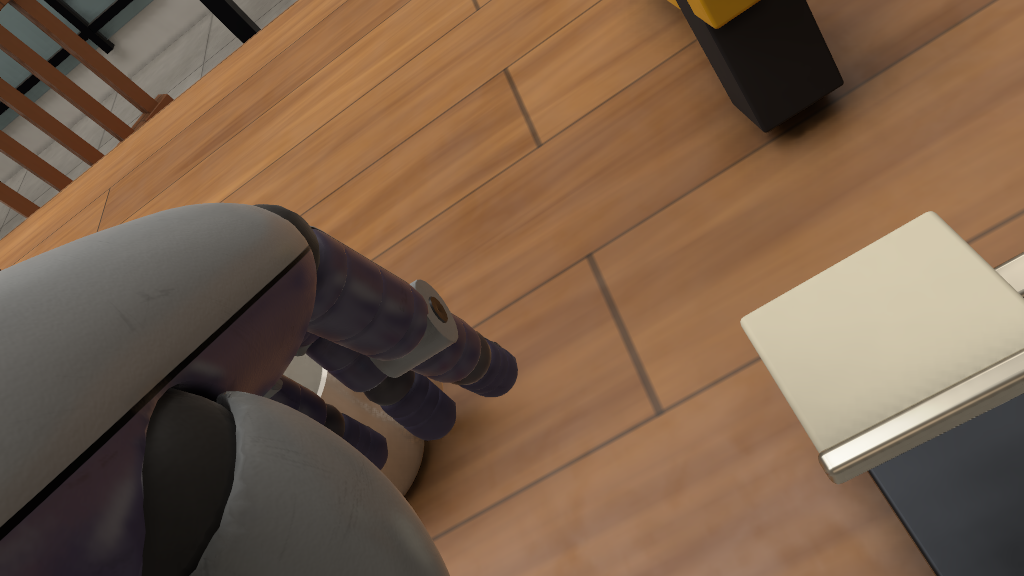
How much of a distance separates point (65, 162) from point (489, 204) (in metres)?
4.675

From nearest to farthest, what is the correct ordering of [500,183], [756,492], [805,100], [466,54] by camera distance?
[756,492] < [805,100] < [500,183] < [466,54]

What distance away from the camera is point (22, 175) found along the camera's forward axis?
4.817 metres

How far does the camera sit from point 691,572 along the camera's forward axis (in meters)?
0.338

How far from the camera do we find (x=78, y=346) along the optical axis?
72mm

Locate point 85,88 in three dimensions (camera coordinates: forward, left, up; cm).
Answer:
(467.6, 260.6, 121.9)

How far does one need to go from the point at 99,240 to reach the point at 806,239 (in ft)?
1.218

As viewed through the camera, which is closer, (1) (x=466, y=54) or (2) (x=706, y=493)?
(2) (x=706, y=493)

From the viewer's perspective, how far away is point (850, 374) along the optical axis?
19.5 cm

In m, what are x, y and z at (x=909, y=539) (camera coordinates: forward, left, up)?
(0.299, -0.155, -0.098)

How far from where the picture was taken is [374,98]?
0.784 meters

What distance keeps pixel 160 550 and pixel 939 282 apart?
19.0 centimetres

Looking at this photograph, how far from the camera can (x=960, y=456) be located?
0.943 ft

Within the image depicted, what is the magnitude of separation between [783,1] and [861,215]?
0.392ft

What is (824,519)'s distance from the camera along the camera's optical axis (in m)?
0.321

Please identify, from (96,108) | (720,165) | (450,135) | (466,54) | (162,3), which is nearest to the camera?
(720,165)

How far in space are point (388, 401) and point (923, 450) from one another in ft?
0.699

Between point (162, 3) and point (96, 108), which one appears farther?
point (162, 3)

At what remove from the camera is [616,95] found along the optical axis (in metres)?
0.563

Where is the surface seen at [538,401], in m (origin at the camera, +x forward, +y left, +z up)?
(0.441, -0.015, -0.065)

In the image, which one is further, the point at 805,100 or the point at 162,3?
the point at 162,3

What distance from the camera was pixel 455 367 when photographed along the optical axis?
19.1cm

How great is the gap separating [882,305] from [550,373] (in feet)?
0.860
